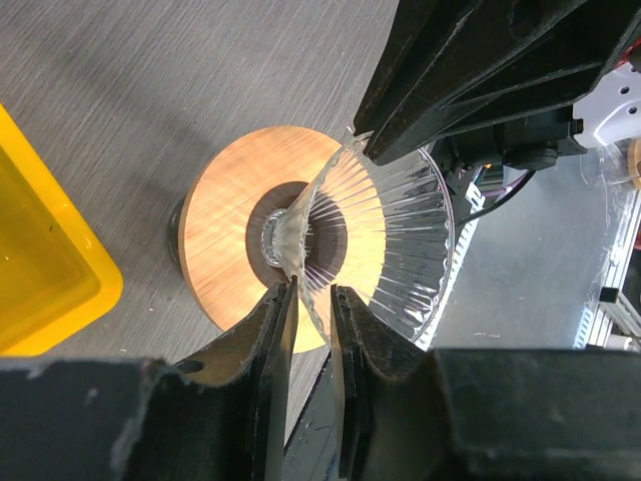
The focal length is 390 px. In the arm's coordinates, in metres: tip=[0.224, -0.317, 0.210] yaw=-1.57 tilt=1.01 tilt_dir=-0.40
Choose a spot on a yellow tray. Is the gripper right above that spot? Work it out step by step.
Yellow tray: at (61, 281)
Spot straight below the gripper: (255, 281)
Offset right in the picture ≈ -0.084 m
Offset up in the picture ≈ -0.006 m
Picture right, in the arm's axes = (cos(yaw), sin(yaw)) = (cos(-1.57), sin(-1.57)) = (0.001, -1.000)
Picture up, in the arm's axes = (-sin(yaw), cos(yaw)) = (1.000, 0.001)
Move = offset right × picture right + offset up × picture up = -0.084 × (0.001, -1.000) + (-0.006) × (1.000, 0.001) = (-0.006, 0.084) m
New position = tip + move = (0.224, -0.317) + (-0.006, 0.084) = (0.218, -0.233) m
Distance to move = √((-0.006)² + 0.084²) = 0.084 m
Lined up (within 0.02 m)? 0.084 ≥ 0.02, so no
